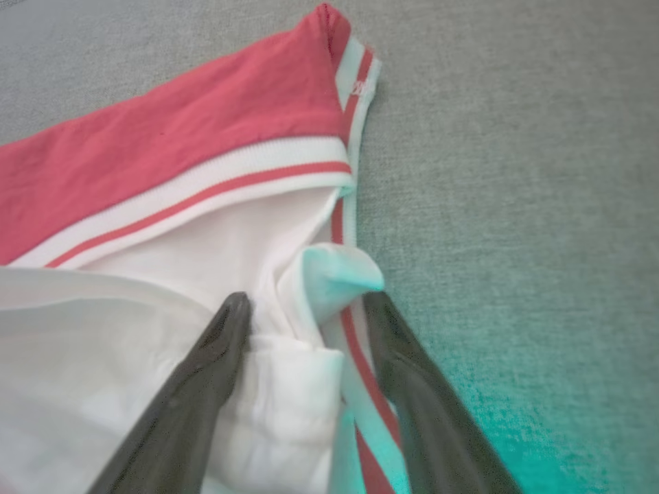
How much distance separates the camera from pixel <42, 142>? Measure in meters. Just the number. 0.121
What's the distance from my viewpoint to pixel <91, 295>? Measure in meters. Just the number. 0.100
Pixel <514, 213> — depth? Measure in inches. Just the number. 4.2
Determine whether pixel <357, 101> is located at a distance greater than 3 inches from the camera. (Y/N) Y
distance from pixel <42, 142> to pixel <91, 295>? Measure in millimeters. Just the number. 68
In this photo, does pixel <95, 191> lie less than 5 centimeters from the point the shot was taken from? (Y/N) N
